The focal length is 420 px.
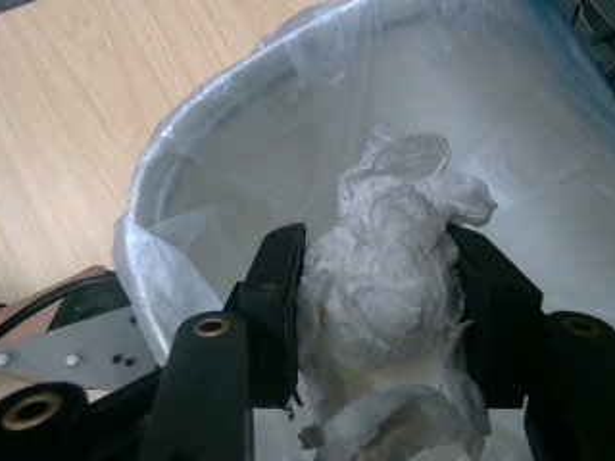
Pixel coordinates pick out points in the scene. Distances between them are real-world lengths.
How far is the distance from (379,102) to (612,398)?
7.69 inches

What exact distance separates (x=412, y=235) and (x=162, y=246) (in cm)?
8.8

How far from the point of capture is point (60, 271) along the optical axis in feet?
1.24

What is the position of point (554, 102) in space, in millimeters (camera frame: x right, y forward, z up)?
(114, 185, 59)

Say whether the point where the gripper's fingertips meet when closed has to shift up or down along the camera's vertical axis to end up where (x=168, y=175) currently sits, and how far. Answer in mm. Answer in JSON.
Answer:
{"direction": "up", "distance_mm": 26}

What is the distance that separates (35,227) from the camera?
1.271 feet

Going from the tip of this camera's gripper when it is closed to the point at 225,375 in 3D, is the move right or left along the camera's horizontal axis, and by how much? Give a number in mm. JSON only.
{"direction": "left", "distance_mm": 28}

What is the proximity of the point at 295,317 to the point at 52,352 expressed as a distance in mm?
179

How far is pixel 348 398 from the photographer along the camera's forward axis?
0.08 m

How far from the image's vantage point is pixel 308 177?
0.880 feet

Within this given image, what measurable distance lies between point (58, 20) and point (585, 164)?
1.628ft

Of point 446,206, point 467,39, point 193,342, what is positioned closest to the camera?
point 193,342

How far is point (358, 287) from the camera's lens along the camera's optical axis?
0.08 meters

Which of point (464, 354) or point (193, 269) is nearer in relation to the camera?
point (464, 354)

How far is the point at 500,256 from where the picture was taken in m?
0.08

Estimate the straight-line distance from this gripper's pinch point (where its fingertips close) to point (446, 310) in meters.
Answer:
0.04

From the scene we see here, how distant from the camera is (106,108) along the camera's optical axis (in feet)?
1.38

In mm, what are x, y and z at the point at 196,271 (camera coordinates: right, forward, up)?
(-37, 145, -14)

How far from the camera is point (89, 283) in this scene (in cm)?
24.6

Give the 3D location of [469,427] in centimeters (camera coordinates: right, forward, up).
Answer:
(3.0, 7.6, -3.7)

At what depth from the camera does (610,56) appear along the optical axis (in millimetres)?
164

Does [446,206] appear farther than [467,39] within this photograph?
No

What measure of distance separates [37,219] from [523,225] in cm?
40.0

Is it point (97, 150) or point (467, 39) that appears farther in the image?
point (97, 150)

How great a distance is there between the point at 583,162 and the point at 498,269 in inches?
6.01

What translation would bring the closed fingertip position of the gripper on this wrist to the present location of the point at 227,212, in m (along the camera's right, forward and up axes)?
(-0.055, 0.097, 0.015)

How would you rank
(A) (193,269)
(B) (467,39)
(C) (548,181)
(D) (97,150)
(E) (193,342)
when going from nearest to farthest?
(E) (193,342)
(A) (193,269)
(B) (467,39)
(C) (548,181)
(D) (97,150)
